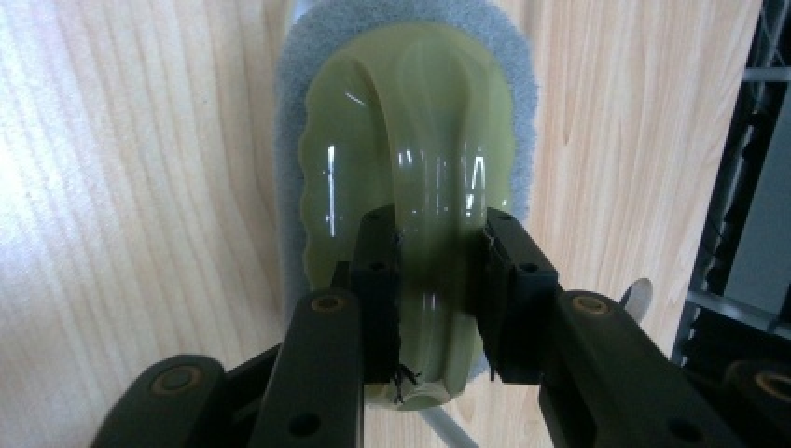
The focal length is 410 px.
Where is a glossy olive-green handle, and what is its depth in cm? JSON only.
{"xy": [407, 144], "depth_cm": 9.0}
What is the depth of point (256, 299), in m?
0.158
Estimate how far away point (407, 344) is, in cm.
9.7
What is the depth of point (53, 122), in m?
0.112
